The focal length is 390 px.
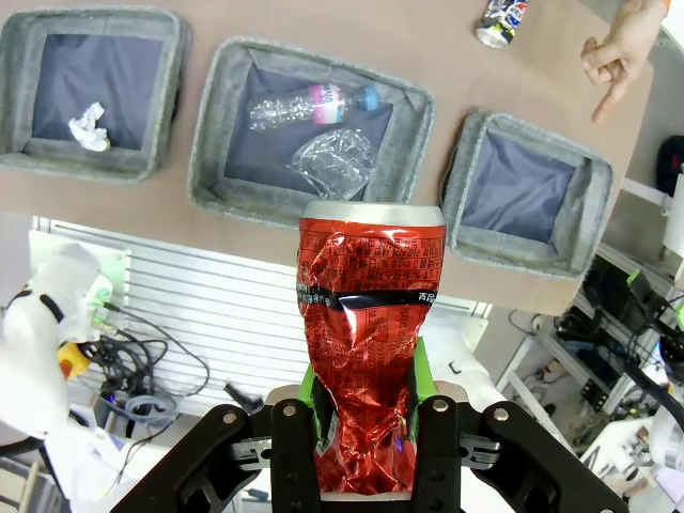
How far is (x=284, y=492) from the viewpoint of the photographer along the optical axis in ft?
0.248

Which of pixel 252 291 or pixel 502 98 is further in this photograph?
pixel 252 291

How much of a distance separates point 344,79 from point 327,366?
1.482ft

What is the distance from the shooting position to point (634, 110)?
0.584 meters

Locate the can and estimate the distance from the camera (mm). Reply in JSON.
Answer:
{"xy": [369, 310], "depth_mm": 118}

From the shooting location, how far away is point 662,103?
152.8 centimetres

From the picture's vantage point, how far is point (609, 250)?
151.9 centimetres

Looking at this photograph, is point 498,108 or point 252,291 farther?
point 252,291

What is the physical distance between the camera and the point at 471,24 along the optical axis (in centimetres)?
48.7

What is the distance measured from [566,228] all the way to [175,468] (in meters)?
0.717

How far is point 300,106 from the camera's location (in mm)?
455

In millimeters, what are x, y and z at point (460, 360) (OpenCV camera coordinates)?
(229, 197, 742)

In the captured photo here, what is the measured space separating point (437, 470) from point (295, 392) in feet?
0.178

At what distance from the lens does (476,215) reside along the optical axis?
2.015 ft

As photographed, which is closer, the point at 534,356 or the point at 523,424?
the point at 523,424

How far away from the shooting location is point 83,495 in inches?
29.72

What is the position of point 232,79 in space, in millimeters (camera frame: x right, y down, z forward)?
(-150, -242, 460)

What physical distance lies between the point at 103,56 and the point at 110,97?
6.5 cm
